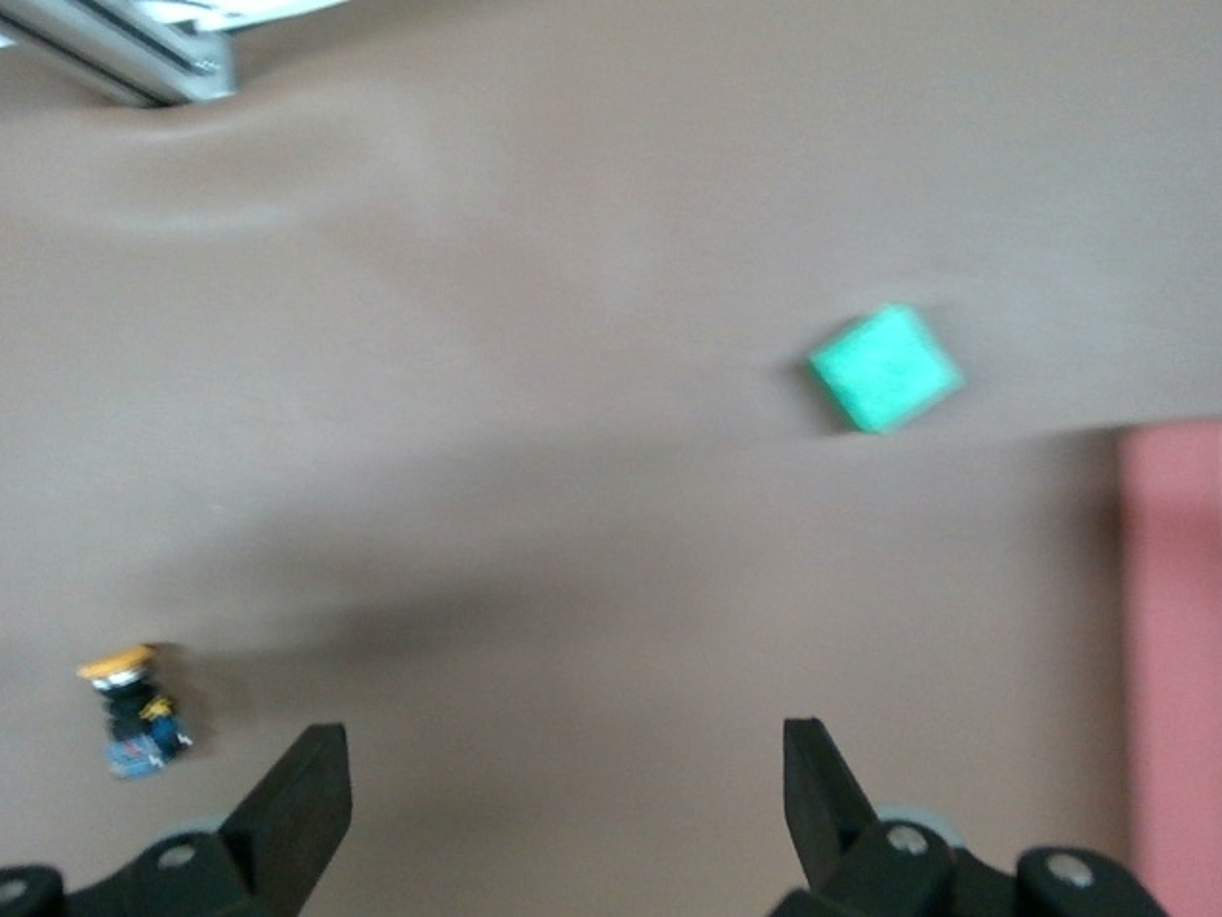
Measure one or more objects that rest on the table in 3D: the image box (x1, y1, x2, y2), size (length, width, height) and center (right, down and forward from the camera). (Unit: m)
small toy figure: [76, 644, 191, 778], [0.079, 0.042, 0.032], [-0.304, 0.162, 0.479] m

